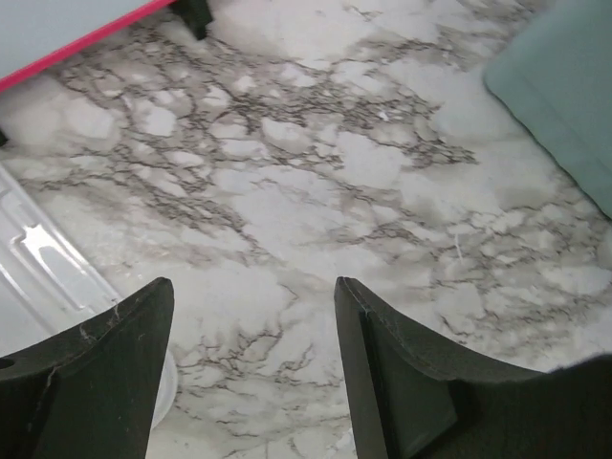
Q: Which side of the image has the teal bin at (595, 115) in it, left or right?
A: right
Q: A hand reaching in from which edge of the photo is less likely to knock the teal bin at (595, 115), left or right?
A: left
